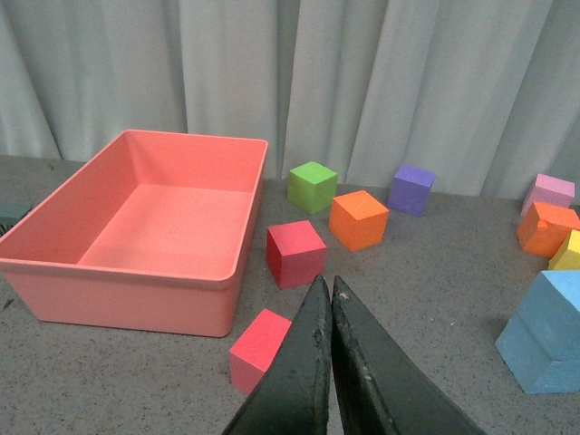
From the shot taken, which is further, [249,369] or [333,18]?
[333,18]

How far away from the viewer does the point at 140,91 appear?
24.91 inches

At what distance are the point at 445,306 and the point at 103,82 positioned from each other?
68.0 cm

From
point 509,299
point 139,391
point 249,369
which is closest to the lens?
point 249,369

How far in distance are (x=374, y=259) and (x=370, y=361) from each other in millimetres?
476

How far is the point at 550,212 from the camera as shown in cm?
54.2

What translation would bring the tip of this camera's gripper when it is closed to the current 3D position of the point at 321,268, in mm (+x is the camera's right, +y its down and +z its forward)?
(32, 41, 369)

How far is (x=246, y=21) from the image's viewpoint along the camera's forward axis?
1.849ft

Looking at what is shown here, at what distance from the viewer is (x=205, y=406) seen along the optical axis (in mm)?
340

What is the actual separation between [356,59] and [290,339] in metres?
0.611

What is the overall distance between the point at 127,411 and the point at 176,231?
0.274 meters

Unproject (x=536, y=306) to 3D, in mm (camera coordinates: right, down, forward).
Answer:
(241, 81, 347)

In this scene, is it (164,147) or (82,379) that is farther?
(164,147)

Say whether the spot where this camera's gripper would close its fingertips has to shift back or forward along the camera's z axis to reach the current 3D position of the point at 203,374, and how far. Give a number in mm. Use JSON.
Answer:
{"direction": "forward", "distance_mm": 264}

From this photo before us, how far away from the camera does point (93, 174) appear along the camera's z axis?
1.680ft

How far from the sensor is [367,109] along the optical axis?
0.615 metres

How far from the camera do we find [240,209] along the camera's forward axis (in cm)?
61.2

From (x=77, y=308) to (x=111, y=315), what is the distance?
3.5cm

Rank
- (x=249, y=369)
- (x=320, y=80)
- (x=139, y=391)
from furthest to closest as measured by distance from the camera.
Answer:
(x=320, y=80), (x=139, y=391), (x=249, y=369)

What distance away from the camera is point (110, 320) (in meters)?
0.390

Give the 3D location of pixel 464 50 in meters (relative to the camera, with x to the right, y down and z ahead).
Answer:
(0.276, -0.272, 0.564)

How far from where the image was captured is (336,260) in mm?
525

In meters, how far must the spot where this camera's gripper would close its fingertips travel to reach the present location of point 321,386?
0.041

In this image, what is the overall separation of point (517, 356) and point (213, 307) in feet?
1.056

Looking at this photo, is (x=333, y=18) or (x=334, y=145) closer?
(x=333, y=18)

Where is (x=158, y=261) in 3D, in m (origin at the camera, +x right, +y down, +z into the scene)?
(-0.180, 0.053, 0.495)

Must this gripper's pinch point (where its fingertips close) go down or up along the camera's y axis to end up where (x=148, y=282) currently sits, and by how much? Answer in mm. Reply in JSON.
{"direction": "down", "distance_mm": 38}
